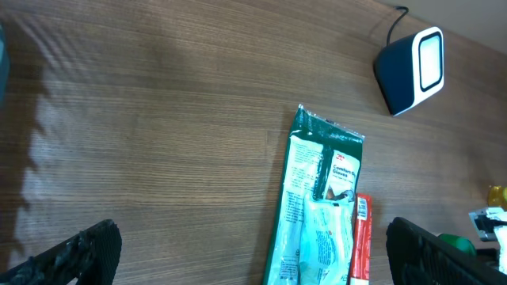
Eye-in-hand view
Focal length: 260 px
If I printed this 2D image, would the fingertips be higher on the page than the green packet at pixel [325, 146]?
No.
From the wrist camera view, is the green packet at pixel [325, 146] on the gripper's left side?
No.
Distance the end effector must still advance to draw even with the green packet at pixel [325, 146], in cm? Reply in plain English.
Counting only the direction the gripper points, the green packet at pixel [325, 146] is ahead of the jaw tips by 26.2 centimetres.
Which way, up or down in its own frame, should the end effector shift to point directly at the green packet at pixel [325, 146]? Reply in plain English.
In the gripper's own frame, the vertical direction toward the green packet at pixel [325, 146] is down.
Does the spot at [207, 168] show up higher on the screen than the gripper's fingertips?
Yes.
